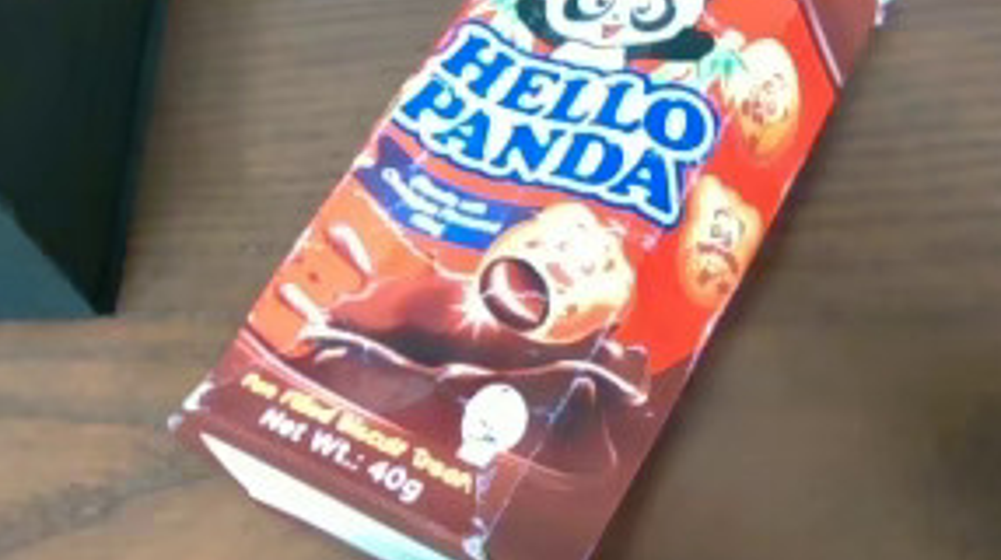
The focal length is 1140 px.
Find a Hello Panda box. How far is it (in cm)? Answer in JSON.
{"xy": [435, 397], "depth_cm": 17.8}
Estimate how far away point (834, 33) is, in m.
0.209
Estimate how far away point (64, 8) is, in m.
0.223
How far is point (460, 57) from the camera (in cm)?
20.6
